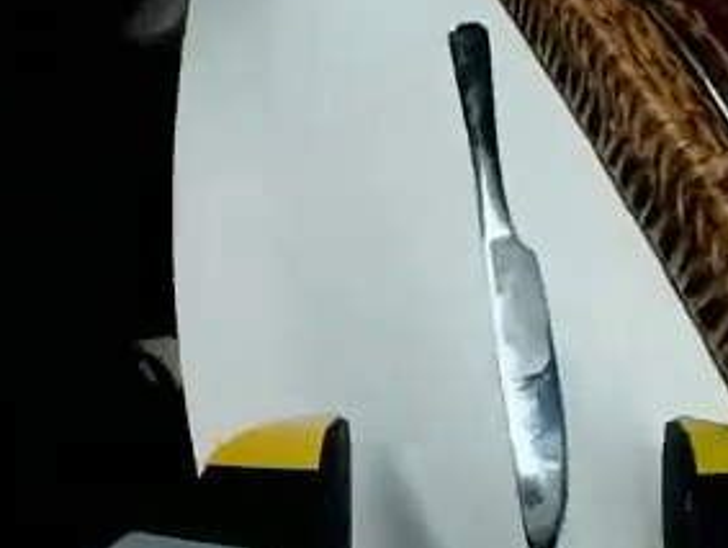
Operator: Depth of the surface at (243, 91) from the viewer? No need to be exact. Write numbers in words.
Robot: twenty-six centimetres
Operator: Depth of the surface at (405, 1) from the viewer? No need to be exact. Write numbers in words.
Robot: twenty-six centimetres
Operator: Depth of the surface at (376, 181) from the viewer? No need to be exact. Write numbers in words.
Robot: twenty-one centimetres
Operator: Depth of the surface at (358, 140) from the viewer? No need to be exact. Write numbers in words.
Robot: twenty-two centimetres
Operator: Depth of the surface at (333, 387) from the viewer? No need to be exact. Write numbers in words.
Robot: eighteen centimetres
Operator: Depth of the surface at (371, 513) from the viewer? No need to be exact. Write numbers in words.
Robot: fifteen centimetres
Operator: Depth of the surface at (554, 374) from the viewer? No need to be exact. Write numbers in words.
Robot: sixteen centimetres
